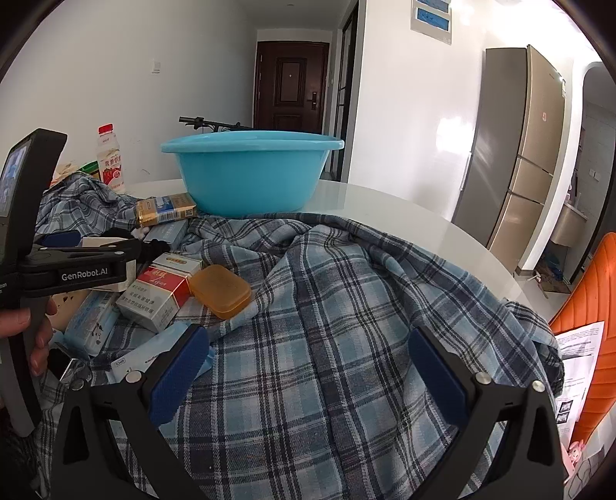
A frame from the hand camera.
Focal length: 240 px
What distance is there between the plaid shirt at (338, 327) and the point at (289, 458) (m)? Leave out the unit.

0.115

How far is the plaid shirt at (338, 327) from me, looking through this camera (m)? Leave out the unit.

0.194

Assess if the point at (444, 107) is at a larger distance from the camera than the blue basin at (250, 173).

yes

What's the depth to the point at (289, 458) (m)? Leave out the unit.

0.107

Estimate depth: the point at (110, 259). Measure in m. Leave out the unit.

0.124

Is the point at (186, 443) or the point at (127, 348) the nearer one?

point at (186, 443)

